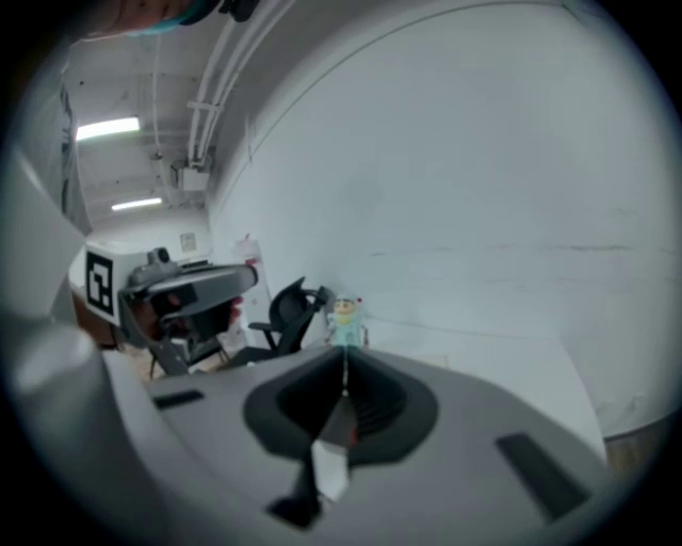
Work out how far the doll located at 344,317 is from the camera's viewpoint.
Around 18.0 inches.
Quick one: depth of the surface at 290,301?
Around 25.7 inches.
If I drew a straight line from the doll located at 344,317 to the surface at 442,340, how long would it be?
Around 17.8 inches.
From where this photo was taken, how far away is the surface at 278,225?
Around 45.1 inches.
